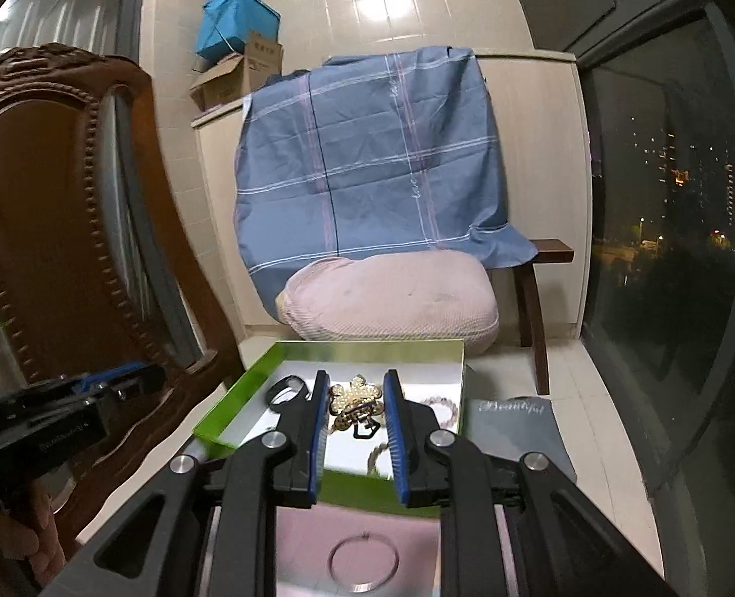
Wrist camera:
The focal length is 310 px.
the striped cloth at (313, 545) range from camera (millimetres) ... 216
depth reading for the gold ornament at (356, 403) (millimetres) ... 123
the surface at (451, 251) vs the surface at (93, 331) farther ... surface at (451, 251)
